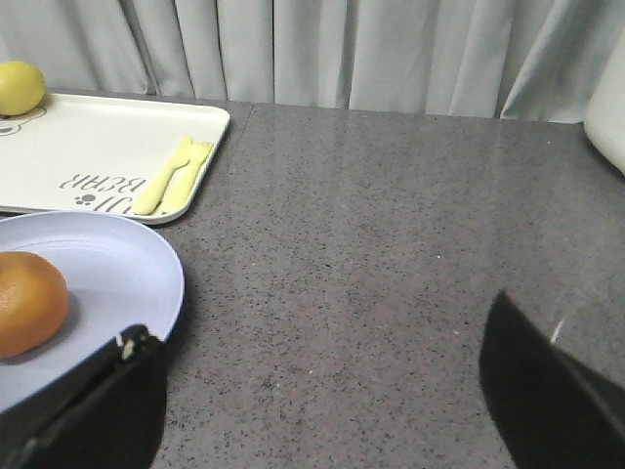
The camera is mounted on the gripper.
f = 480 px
Question: I need to center on the plate at (120, 269). Shift left or right?
Answer: Left

Question: Which way, and how far, should the hand shift sideways to be centered on the pale yellow utensil at (146, 202)?
Answer: Left by 17.2 centimeters

Question: The orange at (33, 288) is on the left or the right of the end effector?
Answer: Left

